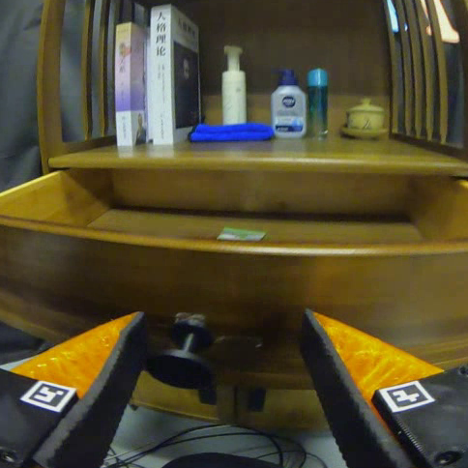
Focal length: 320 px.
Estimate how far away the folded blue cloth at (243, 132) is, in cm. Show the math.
True span ≈ 13.8 cm
Endpoints: (190, 134), (274, 132)
Span in the image = √((274 − 190)² + (134 − 132)²) = 84 px
Depth = focal length × true span / span in the image = 320 × 13.8 / 84 = 52.6 cm
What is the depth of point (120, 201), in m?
0.529
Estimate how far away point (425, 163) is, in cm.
29.2
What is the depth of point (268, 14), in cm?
58.1
